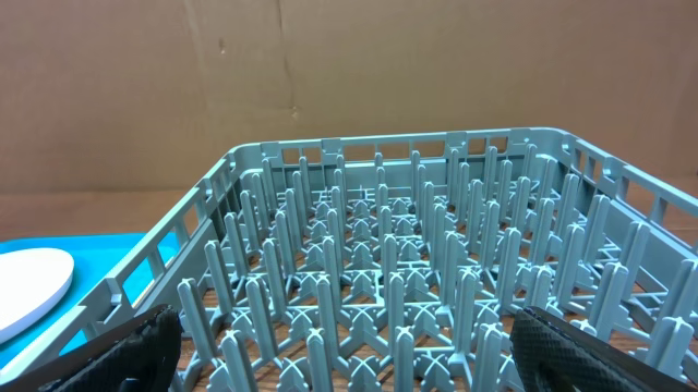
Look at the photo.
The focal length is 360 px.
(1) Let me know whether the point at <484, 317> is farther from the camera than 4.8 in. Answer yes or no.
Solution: Yes
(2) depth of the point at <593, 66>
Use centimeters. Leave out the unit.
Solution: 52.7
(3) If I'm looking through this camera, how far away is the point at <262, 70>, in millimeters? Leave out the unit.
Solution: 568
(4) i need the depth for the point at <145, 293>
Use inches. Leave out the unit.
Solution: 11.8
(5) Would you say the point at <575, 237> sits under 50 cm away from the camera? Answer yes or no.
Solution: Yes
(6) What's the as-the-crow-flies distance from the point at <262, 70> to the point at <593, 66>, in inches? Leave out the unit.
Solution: 20.0
